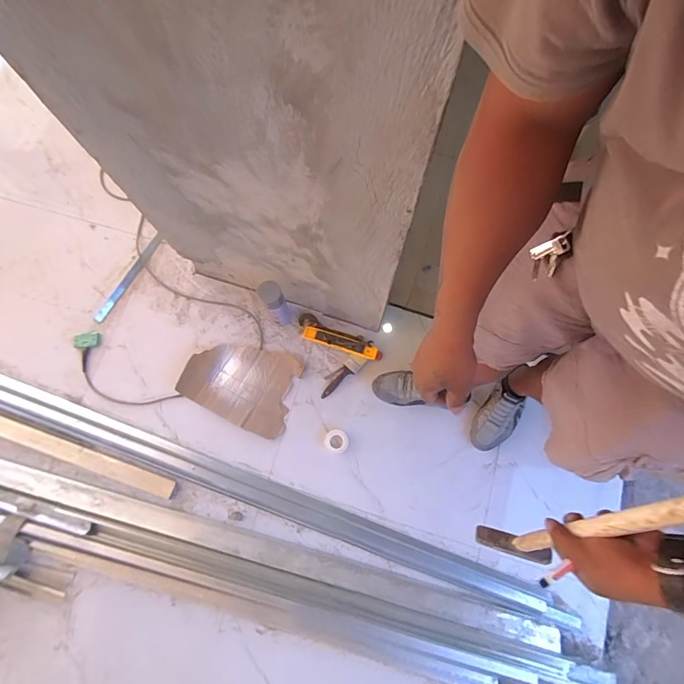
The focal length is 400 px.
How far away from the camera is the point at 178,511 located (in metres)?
1.083

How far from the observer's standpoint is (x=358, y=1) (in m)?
0.358

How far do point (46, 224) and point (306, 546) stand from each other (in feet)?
4.344

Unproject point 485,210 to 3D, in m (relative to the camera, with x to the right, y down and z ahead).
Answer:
(0.142, -0.130, 0.394)

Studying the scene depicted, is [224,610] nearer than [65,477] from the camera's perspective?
Yes

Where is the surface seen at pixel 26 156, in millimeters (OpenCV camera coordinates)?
(-1154, -676, 1465)

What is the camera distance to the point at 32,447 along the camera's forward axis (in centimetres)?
113.7

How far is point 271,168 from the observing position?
641mm

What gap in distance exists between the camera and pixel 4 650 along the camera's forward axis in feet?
3.335

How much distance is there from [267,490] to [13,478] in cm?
69.3

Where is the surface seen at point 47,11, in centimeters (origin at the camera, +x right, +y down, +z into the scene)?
(-35.3, -39.6, 48.1)

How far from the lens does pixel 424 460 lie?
112.9cm

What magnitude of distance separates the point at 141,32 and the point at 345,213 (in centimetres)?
35.4

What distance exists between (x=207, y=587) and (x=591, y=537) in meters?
0.934

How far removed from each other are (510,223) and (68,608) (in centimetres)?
134.9

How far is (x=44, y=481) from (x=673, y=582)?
1345 millimetres

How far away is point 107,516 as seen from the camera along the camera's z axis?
1.070 metres

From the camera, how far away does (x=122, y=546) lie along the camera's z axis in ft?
3.409

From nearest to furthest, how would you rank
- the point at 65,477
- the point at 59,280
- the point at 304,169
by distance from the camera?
the point at 304,169 < the point at 65,477 < the point at 59,280

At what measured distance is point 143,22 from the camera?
18.15 inches

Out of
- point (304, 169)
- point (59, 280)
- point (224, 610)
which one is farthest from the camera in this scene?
point (59, 280)

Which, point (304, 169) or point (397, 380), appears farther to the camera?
point (397, 380)

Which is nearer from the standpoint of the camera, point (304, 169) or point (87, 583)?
point (304, 169)
